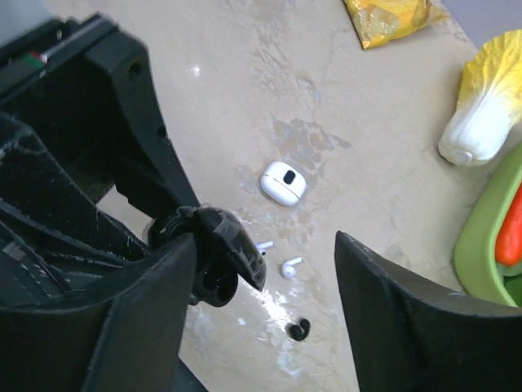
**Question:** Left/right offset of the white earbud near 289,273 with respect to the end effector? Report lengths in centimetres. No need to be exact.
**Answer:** right: 3

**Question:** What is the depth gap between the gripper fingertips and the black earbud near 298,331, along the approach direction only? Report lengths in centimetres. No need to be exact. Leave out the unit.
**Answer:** 4

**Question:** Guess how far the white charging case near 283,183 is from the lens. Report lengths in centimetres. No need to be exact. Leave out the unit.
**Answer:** 38

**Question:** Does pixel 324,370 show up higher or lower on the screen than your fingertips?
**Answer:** Lower

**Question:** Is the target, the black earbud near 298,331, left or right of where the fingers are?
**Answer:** right

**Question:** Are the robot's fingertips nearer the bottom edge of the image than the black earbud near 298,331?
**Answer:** No

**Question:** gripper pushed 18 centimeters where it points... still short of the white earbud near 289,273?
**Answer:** No

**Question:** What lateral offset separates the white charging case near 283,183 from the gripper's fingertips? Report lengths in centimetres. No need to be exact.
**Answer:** right: 2

